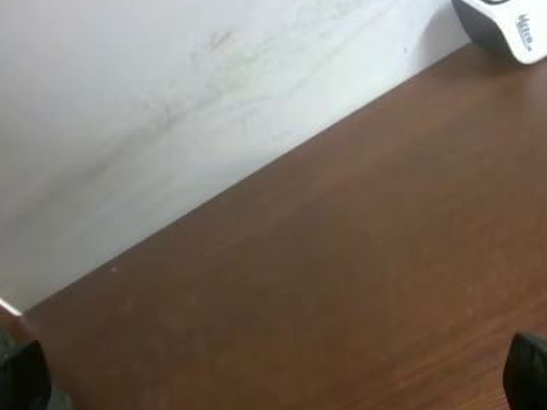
Q: For point (304, 317) and point (432, 133), whose distance to the camera is larger?
A: point (432, 133)
Q: Does the camera see point (103, 39) at a greater distance than point (354, 236)? (yes/no)
A: yes
Q: Could you check if point (360, 293) is closer to the camera than 860 mm? (yes/no)
A: yes
Q: Give me the range from the camera to point (430, 190). Report lengths in millimetres.
A: 399 mm
